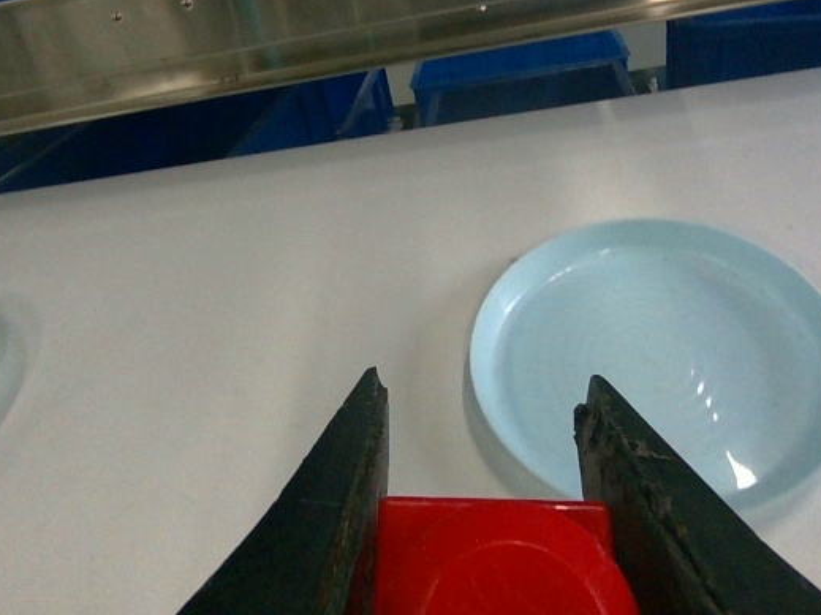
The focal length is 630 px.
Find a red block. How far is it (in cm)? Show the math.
Position in the image: (492, 558)
Edges: (377, 555), (614, 555)
Span in the image = 614 − 377 = 237 px
Physical span ≈ 2.8 cm
Distance from the camera = focal length × physical span ÷ span in the image = 630 × 2.8 ÷ 237 = 7.4 cm
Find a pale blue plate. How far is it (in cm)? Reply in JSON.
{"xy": [668, 345], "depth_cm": 33.6}
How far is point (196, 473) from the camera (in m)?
0.348
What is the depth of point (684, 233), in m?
0.375
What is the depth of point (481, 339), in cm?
35.1
